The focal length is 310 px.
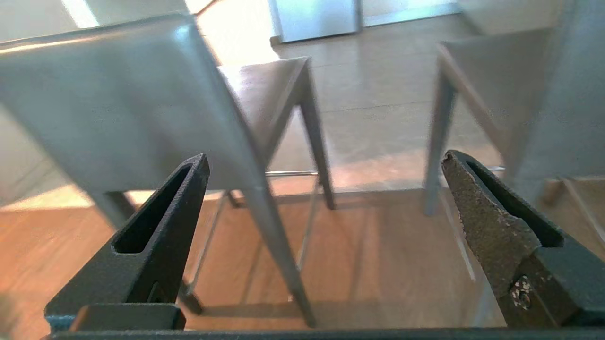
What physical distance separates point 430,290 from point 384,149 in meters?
0.614

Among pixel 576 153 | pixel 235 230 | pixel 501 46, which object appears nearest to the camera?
pixel 576 153

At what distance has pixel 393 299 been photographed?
2.710 ft

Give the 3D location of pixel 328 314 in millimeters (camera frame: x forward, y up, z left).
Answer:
(828, -386, -58)

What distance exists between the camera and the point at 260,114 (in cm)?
54.9

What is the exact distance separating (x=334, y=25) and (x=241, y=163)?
2128 mm

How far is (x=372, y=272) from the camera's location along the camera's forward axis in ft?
2.924

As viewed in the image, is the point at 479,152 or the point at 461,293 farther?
the point at 479,152

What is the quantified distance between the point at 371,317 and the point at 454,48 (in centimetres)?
67.9

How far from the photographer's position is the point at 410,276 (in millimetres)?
864

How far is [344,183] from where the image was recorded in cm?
117.3

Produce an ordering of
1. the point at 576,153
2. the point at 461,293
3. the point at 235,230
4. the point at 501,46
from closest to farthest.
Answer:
the point at 576,153
the point at 501,46
the point at 461,293
the point at 235,230

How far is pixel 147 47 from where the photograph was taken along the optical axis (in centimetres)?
31.9

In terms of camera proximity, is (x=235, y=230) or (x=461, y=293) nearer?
(x=461, y=293)

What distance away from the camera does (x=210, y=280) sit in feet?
3.158

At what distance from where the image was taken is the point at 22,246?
1.221 metres

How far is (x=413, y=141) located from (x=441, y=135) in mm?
507

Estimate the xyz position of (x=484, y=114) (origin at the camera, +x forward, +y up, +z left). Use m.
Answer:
(0.465, 0.090, -0.272)

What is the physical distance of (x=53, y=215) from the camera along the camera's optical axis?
4.373 ft

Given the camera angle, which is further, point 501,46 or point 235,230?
point 235,230

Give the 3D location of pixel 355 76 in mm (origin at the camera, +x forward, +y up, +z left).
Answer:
(1796, 567, -285)

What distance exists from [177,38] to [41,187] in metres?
1.732

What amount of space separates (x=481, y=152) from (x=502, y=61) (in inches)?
27.52
